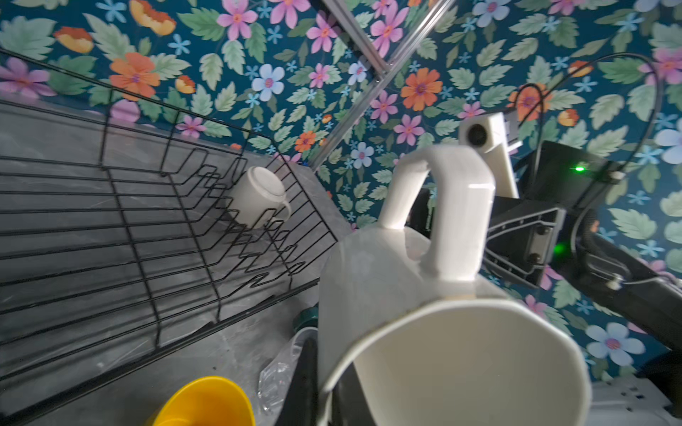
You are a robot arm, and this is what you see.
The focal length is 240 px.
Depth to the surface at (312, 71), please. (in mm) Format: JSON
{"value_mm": 641}
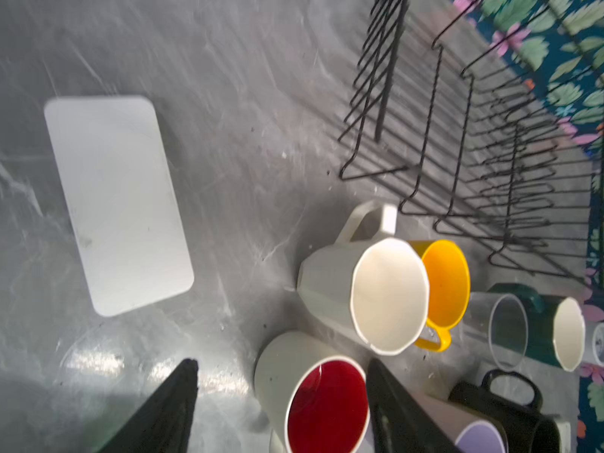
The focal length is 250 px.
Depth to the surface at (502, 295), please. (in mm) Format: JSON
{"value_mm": 323}
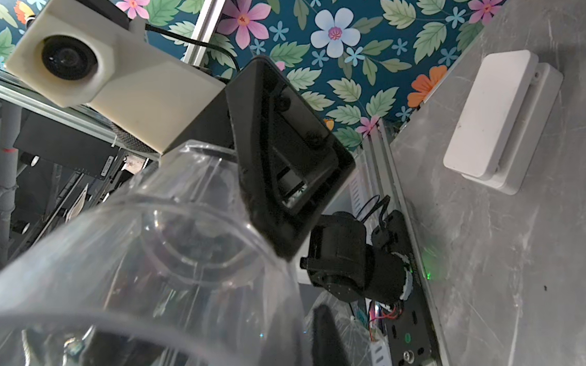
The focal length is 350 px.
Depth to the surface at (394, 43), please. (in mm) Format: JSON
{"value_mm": 601}
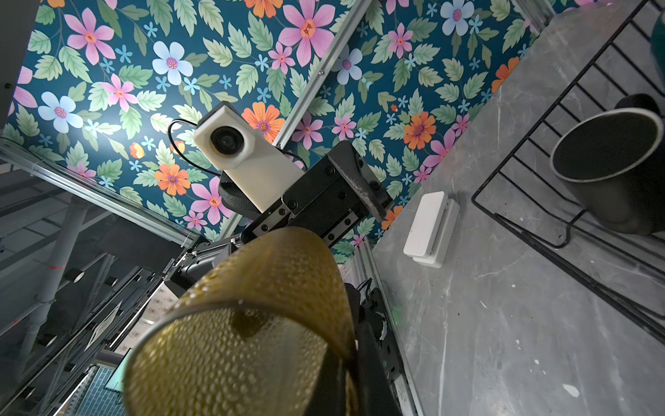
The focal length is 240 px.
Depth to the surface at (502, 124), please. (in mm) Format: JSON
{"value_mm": 495}
